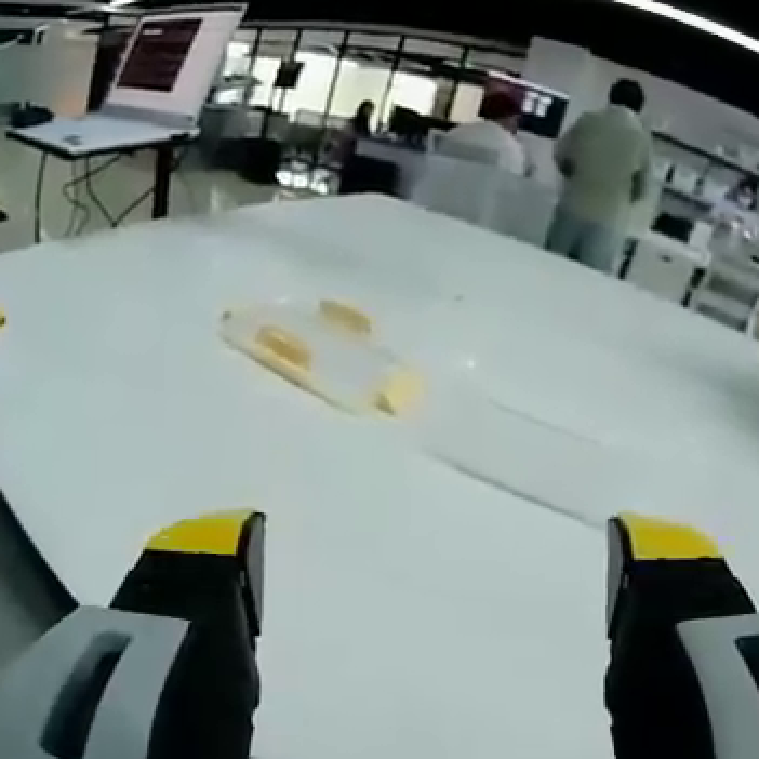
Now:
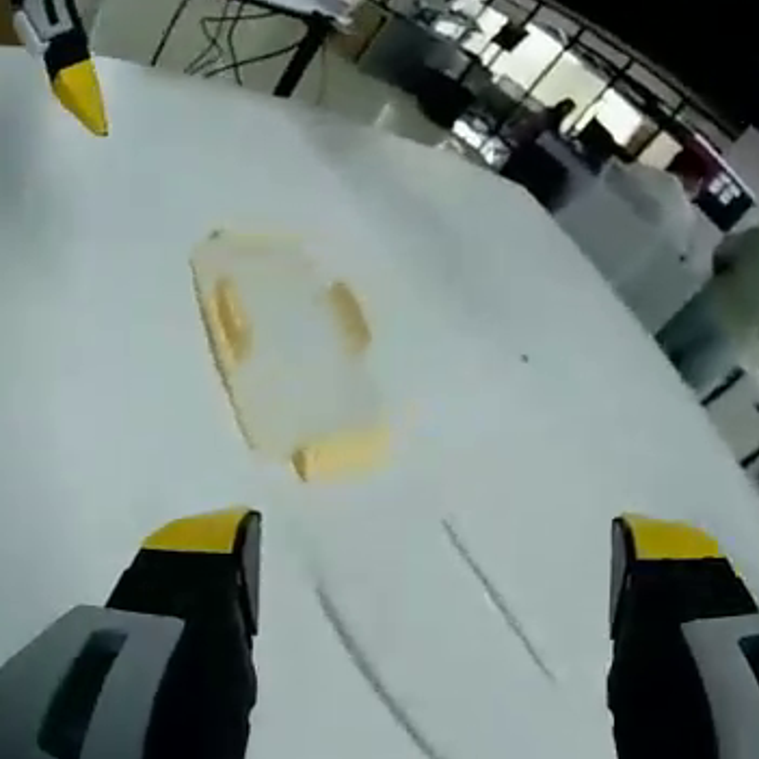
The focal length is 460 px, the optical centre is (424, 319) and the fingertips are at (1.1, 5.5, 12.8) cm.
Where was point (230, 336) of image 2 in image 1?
[291, 358]
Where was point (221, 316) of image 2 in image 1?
[276, 350]
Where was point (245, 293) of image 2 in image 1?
[285, 327]
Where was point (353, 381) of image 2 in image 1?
[375, 352]
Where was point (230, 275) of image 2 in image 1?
[265, 324]
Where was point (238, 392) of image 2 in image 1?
[317, 385]
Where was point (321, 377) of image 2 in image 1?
[355, 358]
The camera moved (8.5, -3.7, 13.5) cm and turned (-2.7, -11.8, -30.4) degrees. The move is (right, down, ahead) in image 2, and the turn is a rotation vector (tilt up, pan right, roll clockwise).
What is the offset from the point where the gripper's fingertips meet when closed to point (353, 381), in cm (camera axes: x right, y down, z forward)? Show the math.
Same point in image 1: (375, 352)
Lens distortion: small
Corrected for the turn = (375, 352) rotated by (2.7, 11.8, 30.4) degrees = (461, 327)
Shift in x = 461 − 353 = 108 px
Pixels from centre = 461 − 424 = 37 px
Depth = (focal length × move right − pixels from centre × move ahead) ÷ shift = (460 × 8.5 − 37 × 13.5) ÷ 108 = (3910 − 499.5) ÷ 108 = 3410.5 ÷ 108 = 31.6 cm
Right of the camera = (x − centre x) × depth ÷ focal length = (353 − 424) × 31.6 ÷ 460 = -4.9 cm
Down from the camera = (y − centre y) × depth ÷ focal length = (381 − 319) × 31.6 ÷ 460 = 4.3 cm
Offset = (right, down, depth) − fingertips = (-4.9, 4.3, 31.6) − (1.1, 5.5, 12.8) = (-6.0, -1.2, 18.8) cm
Between the fingers? no
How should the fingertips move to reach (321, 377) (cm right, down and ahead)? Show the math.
Same point in image 1: (355, 358)
Lens distortion: small
Corrected for the turn = (355, 358) rotated by (2.7, 11.8, 30.4) degrees = (441, 322)
Shift in x = 441 − 321 = 120 px
Pixels from centre = 441 − 424 = 17 px
Depth = (focal length × move right − pixels from centre × move ahead) ÷ shift = (460 × 8.5 − 17 × 13.5) ÷ 120 = (3910 − 229.5) ÷ 120 = 3680.5 ÷ 120 = 30.7 cm
Right of the camera ≈ -7.1 cm
Down from the camera ≈ 3.9 cm
Offset = (right, down, depth) − fingertips = (-7.1, 3.9, 30.7) − (1.1, 5.5, 12.8) = (-8.2, -1.6, 17.9) cm
Between the fingers? no
